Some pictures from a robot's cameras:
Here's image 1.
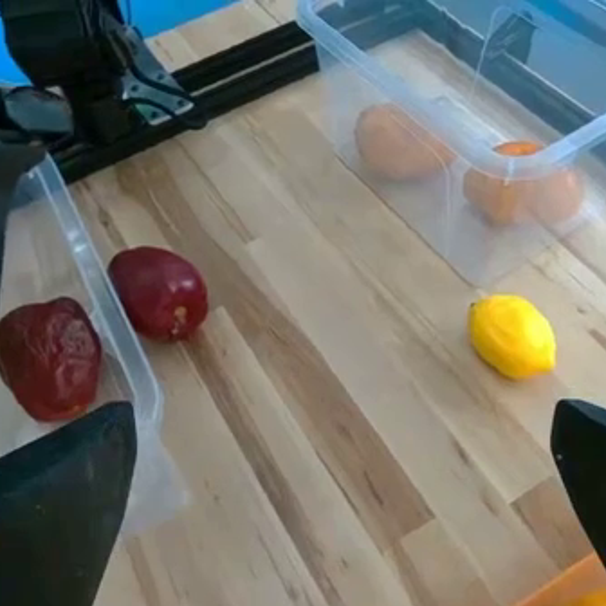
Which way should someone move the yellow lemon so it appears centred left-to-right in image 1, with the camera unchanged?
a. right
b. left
b. left
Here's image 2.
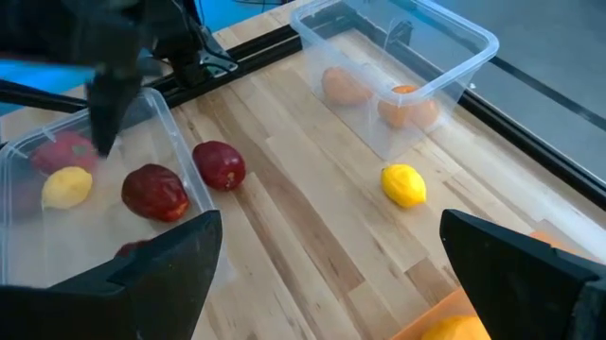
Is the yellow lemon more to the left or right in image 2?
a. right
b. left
b. left
